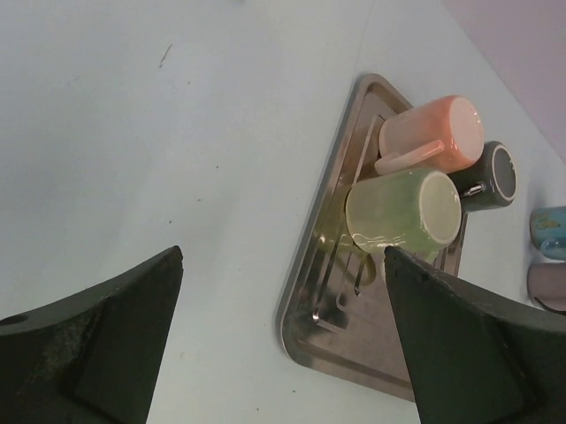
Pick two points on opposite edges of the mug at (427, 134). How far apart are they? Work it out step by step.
Actual span ≈ 11.7 cm
Edges: (379, 136), (483, 133)
Span in the image = √((483 - 379)² + (136 - 133)²) = 104 px
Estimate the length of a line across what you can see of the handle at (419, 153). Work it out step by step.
Actual span ≈ 7.5 cm
Edges: (375, 167), (444, 146)
Span in the image = √((444 - 375)² + (167 - 146)²) = 72 px
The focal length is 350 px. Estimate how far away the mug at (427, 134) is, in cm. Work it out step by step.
Distance = focal length × actual span / span in the image = 350 × 11.7 / 104 = 39.4 cm
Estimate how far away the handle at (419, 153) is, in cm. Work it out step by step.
Distance = focal length × actual span / span in the image = 350 × 7.5 / 72 = 36.5 cm
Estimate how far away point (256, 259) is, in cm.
31.1
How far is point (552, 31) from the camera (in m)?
0.546
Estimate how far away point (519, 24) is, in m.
0.552
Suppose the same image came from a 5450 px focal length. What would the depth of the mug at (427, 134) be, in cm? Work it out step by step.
Distance = focal length × actual span / span in the image = 5450 × 11.7 / 104 = 613.1 cm
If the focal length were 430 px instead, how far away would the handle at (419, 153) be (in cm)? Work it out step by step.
Distance = focal length × actual span / span in the image = 430 × 7.5 / 72 = 44.8 cm
